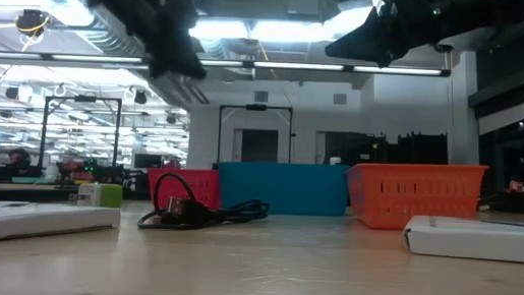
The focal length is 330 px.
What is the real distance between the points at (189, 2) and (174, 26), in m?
0.050
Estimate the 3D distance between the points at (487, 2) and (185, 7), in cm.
41.0
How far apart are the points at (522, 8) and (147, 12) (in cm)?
52.5
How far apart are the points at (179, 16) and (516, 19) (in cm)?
49.8
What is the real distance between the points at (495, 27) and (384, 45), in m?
0.139
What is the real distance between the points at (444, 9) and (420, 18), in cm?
8.3
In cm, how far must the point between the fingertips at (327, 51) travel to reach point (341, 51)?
2.1
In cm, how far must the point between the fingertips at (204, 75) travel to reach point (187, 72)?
2.8
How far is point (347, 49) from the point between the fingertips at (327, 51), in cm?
2.9
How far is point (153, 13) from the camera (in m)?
0.469
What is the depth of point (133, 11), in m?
0.524
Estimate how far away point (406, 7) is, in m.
0.342
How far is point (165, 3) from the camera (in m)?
0.472
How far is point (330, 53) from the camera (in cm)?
44.2
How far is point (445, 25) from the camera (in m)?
0.402
